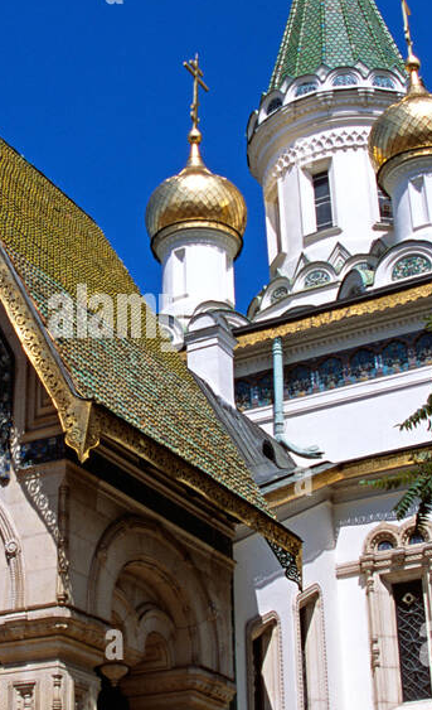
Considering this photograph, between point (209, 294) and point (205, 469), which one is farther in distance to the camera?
point (209, 294)

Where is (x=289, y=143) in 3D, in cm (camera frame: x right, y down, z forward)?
(153, -447, 2985)

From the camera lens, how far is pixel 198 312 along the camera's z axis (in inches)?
936

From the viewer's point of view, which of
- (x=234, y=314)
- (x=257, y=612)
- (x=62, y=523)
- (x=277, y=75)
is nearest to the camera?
(x=62, y=523)

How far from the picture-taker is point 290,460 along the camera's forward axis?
18.2m

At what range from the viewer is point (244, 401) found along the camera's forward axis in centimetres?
2184

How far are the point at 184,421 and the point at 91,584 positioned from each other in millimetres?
2740

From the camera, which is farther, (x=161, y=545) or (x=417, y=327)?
(x=417, y=327)

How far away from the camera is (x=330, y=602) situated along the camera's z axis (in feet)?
57.1

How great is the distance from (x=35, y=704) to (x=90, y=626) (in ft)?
2.48

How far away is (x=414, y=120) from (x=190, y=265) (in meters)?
4.75

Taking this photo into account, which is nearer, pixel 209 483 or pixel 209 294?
pixel 209 483

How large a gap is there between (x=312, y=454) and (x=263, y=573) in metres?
5.12

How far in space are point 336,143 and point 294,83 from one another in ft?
6.15

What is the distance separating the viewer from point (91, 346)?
13.1m

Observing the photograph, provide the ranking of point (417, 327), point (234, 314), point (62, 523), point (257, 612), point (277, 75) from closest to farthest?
point (62, 523) < point (257, 612) < point (417, 327) < point (234, 314) < point (277, 75)

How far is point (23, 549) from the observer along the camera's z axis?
11.5 m

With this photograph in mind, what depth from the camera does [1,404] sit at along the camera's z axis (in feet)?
40.2

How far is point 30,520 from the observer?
1156 centimetres

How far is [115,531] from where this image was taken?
475 inches

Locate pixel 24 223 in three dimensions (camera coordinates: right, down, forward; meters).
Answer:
(-1.98, -1.36, 14.42)

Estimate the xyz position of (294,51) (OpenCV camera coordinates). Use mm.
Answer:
(1711, -6712, 31281)

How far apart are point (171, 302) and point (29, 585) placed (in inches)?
559
